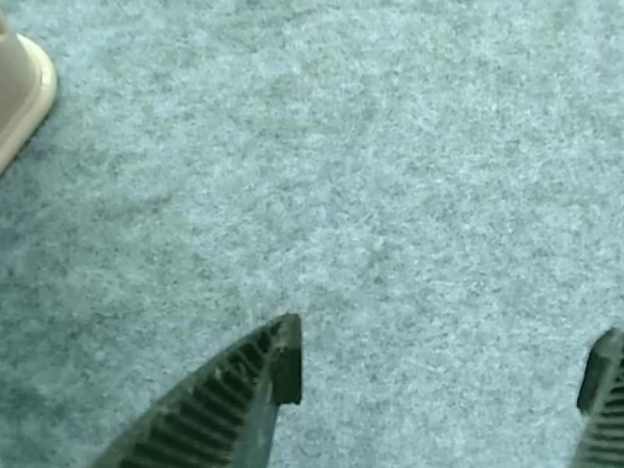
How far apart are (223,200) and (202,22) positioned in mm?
65

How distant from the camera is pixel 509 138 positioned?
18.2cm

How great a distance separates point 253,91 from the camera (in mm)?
184

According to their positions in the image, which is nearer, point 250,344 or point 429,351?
point 250,344

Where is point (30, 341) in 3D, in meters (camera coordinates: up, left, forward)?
(-0.030, 0.077, 0.159)

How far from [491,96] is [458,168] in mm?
30

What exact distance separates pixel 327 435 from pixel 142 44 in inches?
5.37

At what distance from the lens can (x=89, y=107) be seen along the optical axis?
180 millimetres

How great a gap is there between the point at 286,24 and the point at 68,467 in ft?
0.491

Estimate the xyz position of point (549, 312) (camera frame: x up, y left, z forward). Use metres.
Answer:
(-0.024, -0.072, 0.167)

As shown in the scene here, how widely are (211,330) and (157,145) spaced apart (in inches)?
2.39

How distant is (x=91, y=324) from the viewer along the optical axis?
16.1cm

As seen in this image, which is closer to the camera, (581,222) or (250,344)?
(250,344)

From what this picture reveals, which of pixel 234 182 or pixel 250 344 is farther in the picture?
pixel 234 182

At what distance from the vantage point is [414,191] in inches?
6.93

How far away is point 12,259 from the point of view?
16.5cm

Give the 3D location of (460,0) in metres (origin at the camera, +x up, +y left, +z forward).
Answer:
(0.085, -0.054, 0.197)

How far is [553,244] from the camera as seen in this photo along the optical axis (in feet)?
0.567

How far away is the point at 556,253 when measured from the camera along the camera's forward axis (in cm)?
17.2

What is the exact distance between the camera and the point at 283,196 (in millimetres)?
174

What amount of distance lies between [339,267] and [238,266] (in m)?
0.030
